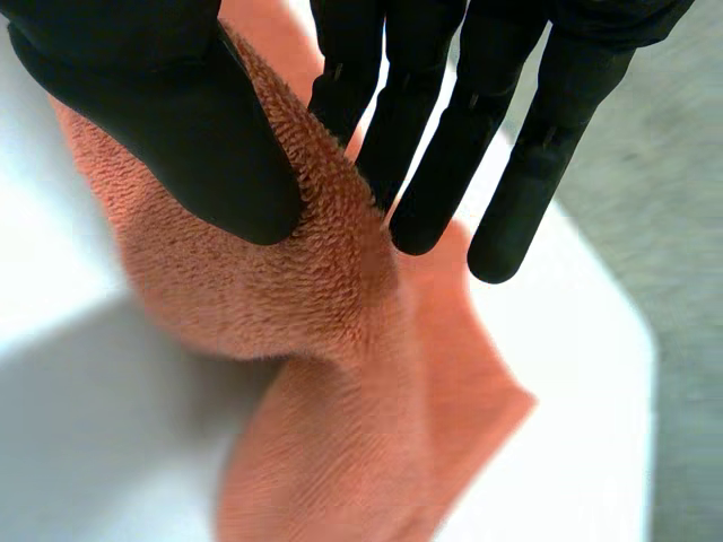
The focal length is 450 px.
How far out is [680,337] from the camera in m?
0.611

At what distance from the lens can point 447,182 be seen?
0.134m

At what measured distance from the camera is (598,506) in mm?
414

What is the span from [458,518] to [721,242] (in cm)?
48.4

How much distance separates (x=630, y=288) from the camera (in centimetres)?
62.3

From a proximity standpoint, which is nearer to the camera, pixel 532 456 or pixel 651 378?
pixel 532 456

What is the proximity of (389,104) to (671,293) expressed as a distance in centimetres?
62.9

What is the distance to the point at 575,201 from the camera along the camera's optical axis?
0.620 m

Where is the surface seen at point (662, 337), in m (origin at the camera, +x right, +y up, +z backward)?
(0.431, -0.099, -0.622)

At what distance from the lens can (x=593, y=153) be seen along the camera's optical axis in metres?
0.584

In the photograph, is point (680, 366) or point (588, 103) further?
point (680, 366)

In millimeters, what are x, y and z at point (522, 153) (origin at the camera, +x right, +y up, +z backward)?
(45, 31, -121)

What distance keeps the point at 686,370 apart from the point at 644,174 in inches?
11.10

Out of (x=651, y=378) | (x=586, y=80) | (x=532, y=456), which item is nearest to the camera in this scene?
(x=586, y=80)

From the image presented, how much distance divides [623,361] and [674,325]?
0.159 meters

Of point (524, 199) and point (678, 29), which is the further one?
point (678, 29)

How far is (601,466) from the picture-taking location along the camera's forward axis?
1.421ft

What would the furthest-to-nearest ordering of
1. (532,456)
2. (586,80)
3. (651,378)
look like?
(651,378), (532,456), (586,80)

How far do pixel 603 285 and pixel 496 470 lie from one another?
33.7cm

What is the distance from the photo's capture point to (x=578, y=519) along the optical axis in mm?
395

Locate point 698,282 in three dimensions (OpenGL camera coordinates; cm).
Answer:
(44.6, -2.0, -57.5)

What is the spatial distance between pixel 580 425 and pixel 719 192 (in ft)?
1.106

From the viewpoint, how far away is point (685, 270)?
579 mm
